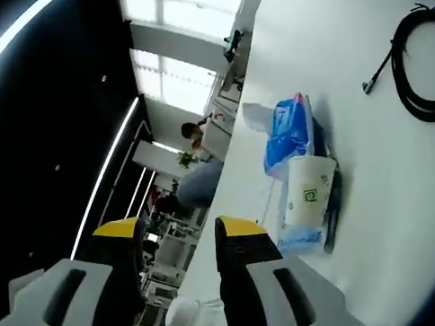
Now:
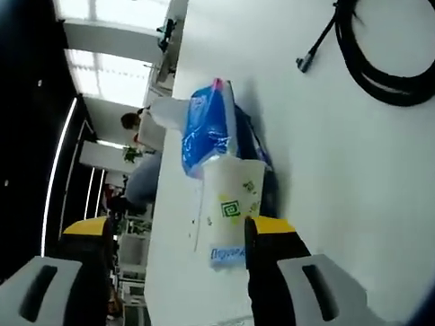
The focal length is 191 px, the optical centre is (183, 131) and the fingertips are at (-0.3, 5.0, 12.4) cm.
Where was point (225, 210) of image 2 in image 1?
[306, 196]
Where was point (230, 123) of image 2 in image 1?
[309, 130]
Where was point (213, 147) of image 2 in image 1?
[294, 149]
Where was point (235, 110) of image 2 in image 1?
[312, 120]
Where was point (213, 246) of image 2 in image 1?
[292, 228]
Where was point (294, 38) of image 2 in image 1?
[355, 63]
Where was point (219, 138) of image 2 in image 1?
[300, 142]
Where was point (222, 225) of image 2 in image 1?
[302, 209]
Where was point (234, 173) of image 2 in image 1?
[315, 167]
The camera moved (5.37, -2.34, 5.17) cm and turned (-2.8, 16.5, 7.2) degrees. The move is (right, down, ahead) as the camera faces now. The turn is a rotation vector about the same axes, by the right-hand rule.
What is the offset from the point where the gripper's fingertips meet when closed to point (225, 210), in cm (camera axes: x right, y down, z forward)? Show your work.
In image 1: (306, 196)
Lens distortion: too large to triangulate
Estimated depth ≈ 16.7 cm
Right of the camera ≈ 3.9 cm
Down from the camera ≈ 7.5 cm
Offset = (right, down, depth) - fingertips = (3.9, 7.5, 16.7) - (-0.3, 5.0, 12.4) = (4.2, 2.5, 4.3) cm
Between the fingers? no
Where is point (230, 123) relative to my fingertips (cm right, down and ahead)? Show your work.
In image 1: (309, 130)
Lens distortion: too large to triangulate
Estimated depth ≈ 23.6 cm
Right of the camera = (x - centre x) * depth / focal length = (230 - 183) * 23.6 / 191 = 5.8 cm
Down from the camera = (y - centre y) * depth / focal length = (123 - 131) * 23.6 / 191 = -1.0 cm
Offset = (right, down, depth) - fingertips = (5.8, -1.0, 23.6) - (-0.3, 5.0, 12.4) = (6.1, -6.0, 11.2) cm
Between the fingers? no
